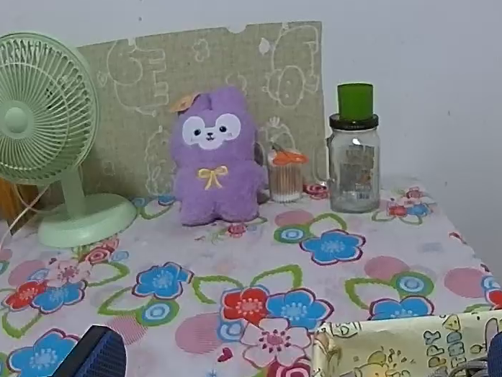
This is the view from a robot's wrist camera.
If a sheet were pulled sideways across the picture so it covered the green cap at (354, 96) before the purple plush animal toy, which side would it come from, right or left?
Right.
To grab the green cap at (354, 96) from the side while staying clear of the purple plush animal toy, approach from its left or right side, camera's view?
Right.
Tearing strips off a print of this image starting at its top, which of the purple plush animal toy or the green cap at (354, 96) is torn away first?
The green cap.
